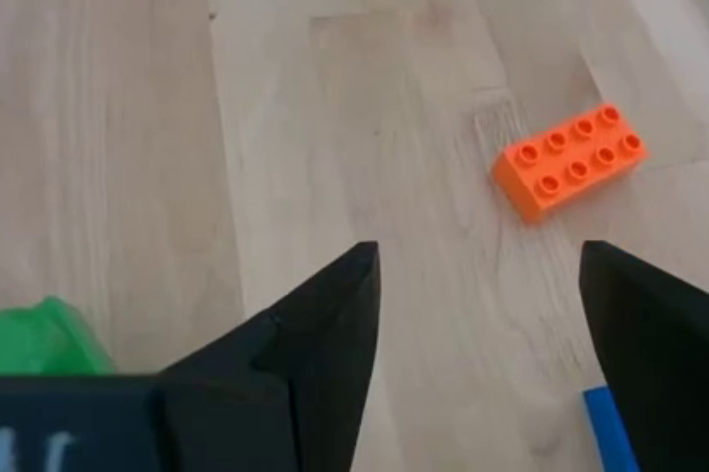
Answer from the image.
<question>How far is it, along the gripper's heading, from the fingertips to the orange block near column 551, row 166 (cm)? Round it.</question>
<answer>13 cm.</answer>
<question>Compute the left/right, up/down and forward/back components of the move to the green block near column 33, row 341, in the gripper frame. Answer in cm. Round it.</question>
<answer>Left: 13 cm, down: 5 cm, forward: 4 cm.</answer>
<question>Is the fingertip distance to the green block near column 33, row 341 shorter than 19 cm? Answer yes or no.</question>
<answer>Yes.</answer>
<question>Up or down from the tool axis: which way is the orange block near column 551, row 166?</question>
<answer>Down.</answer>
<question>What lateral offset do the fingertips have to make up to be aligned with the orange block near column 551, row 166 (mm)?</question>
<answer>Right: 42 mm.</answer>
